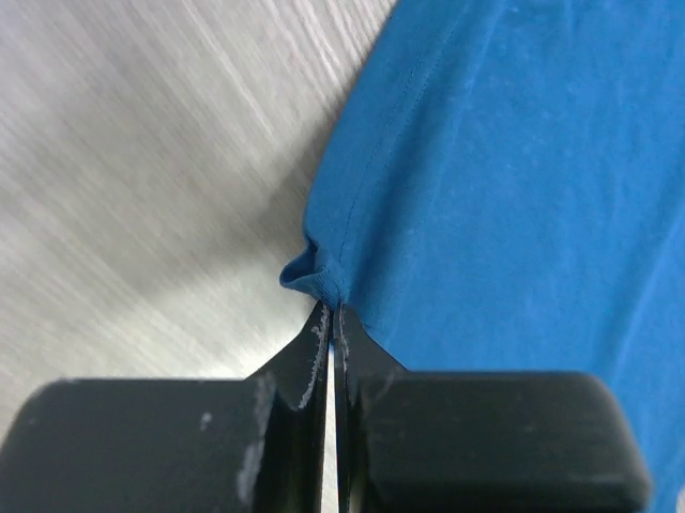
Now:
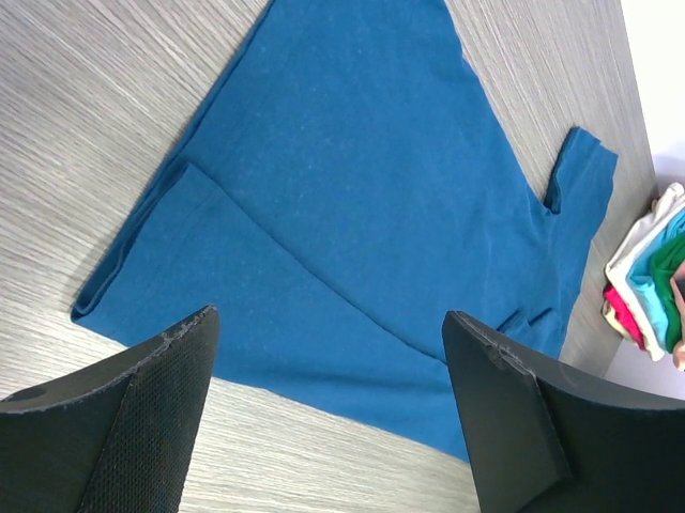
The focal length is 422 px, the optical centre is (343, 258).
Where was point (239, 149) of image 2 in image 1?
[371, 212]
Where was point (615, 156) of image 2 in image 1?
out of view
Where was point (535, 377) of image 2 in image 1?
on the gripper
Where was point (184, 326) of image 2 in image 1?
on the gripper
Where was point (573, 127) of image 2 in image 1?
out of view
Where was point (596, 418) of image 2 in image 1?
on the gripper
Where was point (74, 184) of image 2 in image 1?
[138, 206]
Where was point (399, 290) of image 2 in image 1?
hidden
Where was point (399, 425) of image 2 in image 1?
out of view
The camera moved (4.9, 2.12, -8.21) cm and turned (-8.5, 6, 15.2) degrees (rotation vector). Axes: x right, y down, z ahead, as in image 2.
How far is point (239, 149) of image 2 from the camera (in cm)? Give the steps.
Match in image 1: (371, 212)
Lens distortion: small
With the camera's turn undone = (371, 212) rotated by (8.5, -6, -15.2) degrees = (306, 148)
Disparity in x = 306 - 239 = 67 px
Pixels from centre = 306 - 343 = -37 px
Depth = (focal length * move right - pixels from centre * move ahead) / disparity = (422 * 4.9 - (-37) * (-8.21)) / 67 = (2067.8 - 303.77) / 67 = 1764.03 / 67 = 26.3 cm
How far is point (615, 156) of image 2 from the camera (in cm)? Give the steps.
Match in image 1: out of view, so can't triangulate
Estimated depth ≈ 59.5 cm
